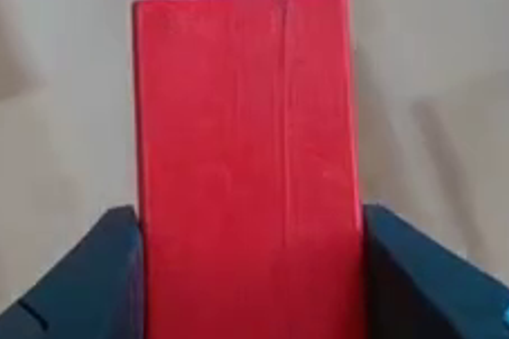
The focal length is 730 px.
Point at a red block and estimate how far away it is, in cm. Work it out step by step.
Position in the image: (243, 55)
Opposite edges: (142, 221), (359, 212)
Apparent span = sqrt((359 - 142)**2 + (221 - 212)**2) = 217 px
True span ~ 2.8 cm
Distance = focal length * true span / apparent span = 730 * 2.8 / 217 = 9.4 cm
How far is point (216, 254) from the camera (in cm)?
9.3
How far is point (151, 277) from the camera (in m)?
0.094
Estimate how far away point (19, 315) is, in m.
0.072
